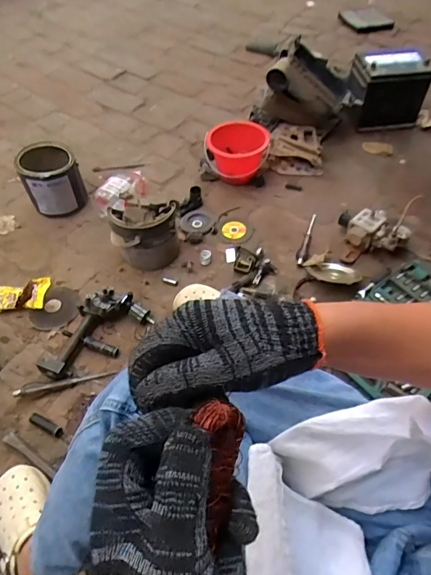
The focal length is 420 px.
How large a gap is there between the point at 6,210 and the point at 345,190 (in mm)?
960

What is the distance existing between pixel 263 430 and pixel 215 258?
0.683 m

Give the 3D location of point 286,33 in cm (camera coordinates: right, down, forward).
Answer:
(27.9, -100.3, 167.6)

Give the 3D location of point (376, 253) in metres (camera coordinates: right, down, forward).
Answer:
(0.416, -0.089, 1.095)

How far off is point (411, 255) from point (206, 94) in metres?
0.897

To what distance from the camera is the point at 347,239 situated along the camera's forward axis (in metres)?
1.108

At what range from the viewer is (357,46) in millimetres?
1744

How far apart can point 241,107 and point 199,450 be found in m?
1.375

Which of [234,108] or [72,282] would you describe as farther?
[234,108]

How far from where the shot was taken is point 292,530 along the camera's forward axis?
39.8 cm

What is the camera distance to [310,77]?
116.3cm

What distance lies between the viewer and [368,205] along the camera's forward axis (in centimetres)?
123.8

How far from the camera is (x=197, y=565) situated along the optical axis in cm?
19.3

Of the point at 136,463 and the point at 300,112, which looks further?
the point at 300,112

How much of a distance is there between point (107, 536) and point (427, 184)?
4.383 ft

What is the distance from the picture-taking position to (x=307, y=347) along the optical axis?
10.49 inches

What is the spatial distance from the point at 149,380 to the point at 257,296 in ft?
2.513

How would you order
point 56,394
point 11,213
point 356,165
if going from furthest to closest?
point 356,165 > point 11,213 > point 56,394

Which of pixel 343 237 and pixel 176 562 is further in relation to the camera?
pixel 343 237

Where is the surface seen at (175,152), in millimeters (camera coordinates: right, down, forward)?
(-122, -416, 1306)

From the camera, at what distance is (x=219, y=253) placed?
1.097m

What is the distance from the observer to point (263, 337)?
262mm

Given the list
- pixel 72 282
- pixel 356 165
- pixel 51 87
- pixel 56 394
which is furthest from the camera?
pixel 51 87
